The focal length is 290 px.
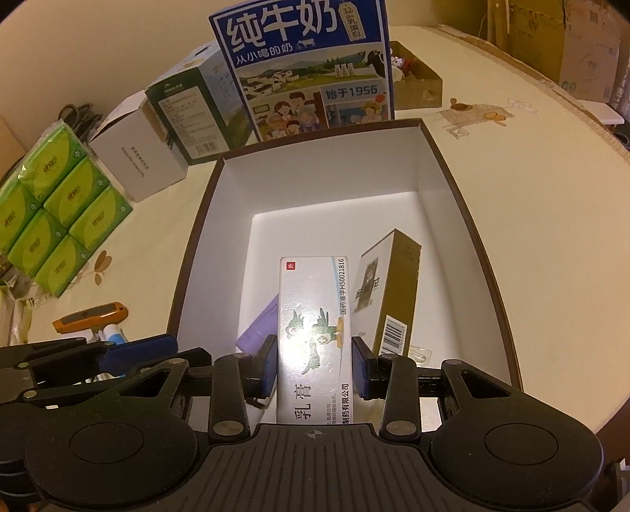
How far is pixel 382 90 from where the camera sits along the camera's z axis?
368 millimetres

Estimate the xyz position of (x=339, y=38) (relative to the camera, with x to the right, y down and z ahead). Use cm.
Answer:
(3.4, -31.1, 29.9)

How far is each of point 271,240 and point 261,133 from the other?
19.1cm

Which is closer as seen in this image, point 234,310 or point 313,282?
point 313,282

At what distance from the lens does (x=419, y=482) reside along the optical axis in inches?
1.55

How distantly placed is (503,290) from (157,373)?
0.341m

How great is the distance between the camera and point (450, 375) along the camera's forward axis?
81 millimetres

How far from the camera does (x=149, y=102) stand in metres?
0.414

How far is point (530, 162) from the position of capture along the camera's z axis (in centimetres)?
38.0

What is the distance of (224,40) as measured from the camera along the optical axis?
293 millimetres

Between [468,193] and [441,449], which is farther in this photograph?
[468,193]

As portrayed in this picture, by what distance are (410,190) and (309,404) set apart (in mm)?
339

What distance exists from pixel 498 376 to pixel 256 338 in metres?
0.231

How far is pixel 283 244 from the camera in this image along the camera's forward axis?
1.259 ft

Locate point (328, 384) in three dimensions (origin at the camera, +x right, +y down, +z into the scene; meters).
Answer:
(0.007, 0.052, 0.131)

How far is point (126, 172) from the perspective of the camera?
0.475 m

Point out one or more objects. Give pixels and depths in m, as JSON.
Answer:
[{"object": "storage box", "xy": [439, 174], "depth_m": 0.265}, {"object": "ointment carton", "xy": [313, 315], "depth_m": 0.145}]

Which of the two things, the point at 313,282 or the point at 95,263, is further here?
the point at 95,263
